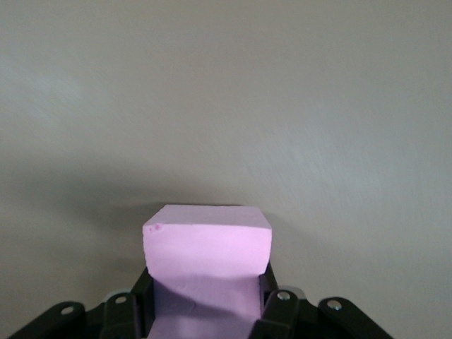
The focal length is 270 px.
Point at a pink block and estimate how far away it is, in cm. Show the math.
Position in the image: (207, 252)
Edge pixels: (149, 271), (264, 271)
Size in the image = 264 - 149 = 115 px
Physical size: about 5.8 cm
Depth = focal length * physical size / size in the image = 270 * 5.8 / 115 = 13.6 cm
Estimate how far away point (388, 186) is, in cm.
21.2
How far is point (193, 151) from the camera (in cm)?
21.0
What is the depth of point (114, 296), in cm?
11.4
